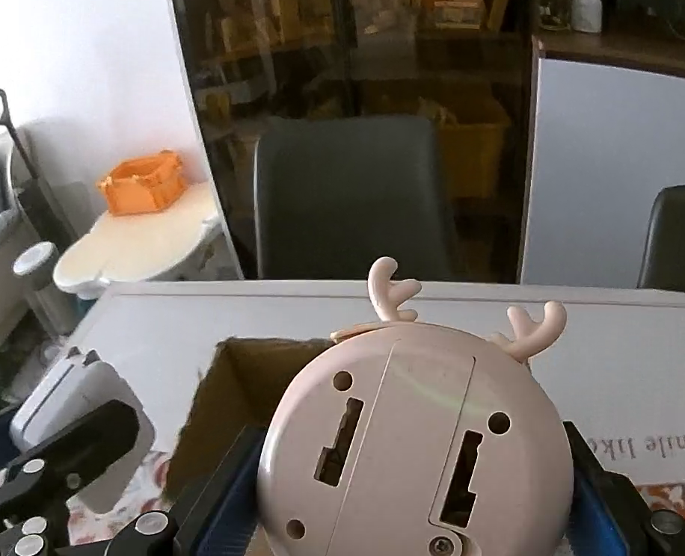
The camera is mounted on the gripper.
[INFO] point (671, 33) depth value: 2.9 ft
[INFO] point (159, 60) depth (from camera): 4.6 ft
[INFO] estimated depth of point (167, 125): 5.1 ft
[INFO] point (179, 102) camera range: 4.9 ft
